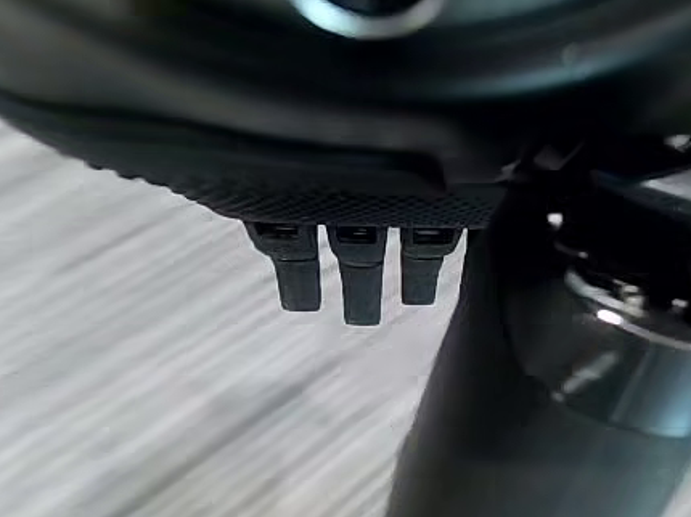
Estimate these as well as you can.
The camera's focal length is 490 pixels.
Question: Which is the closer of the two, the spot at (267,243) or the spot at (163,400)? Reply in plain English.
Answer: Between the spot at (267,243) and the spot at (163,400), the one that comes first in depth is the spot at (267,243).

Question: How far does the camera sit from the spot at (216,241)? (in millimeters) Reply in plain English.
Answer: Along the camera's viewing axis, the spot at (216,241) is 637 mm out.

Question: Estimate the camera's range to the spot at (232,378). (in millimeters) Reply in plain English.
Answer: The range from the camera to the spot at (232,378) is 576 mm.

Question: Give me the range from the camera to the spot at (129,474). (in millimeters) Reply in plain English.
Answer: Measured from the camera, the spot at (129,474) is 533 mm away.

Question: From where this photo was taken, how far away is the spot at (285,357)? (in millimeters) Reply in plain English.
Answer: From where the picture was taken, the spot at (285,357) is about 589 mm away.

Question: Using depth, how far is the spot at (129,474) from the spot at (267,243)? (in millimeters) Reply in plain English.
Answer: Between the spot at (129,474) and the spot at (267,243), the distance is 519 mm.

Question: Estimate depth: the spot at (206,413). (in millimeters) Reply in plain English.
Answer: From the look of it, the spot at (206,413) is 560 mm from the camera.

